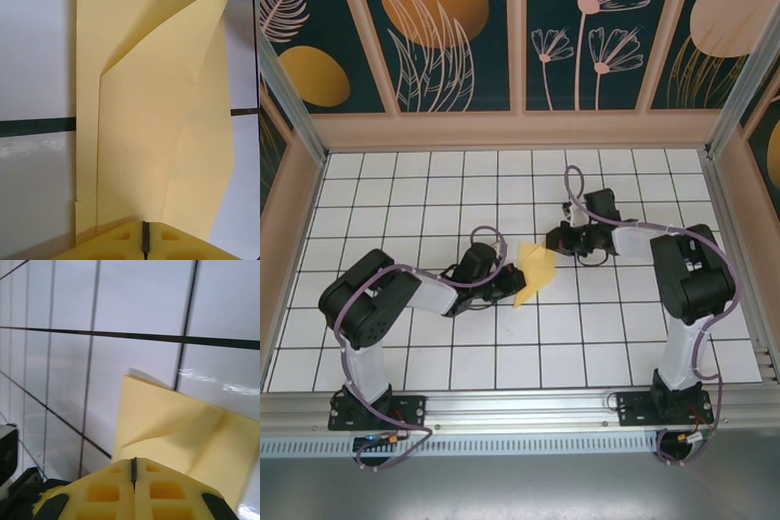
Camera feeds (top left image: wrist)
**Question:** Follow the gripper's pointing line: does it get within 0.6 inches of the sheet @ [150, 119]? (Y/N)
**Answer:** N

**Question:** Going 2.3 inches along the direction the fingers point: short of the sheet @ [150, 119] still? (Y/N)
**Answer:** N

